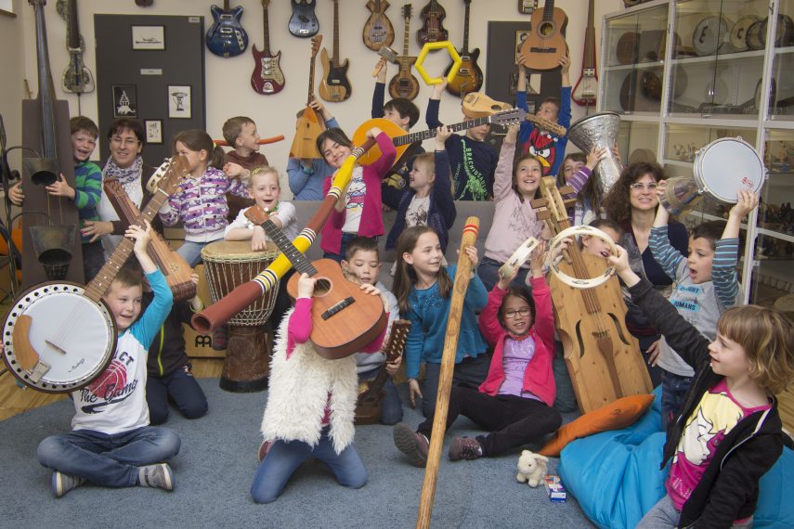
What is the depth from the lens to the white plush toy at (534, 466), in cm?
311.1
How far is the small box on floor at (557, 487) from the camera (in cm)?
303.5
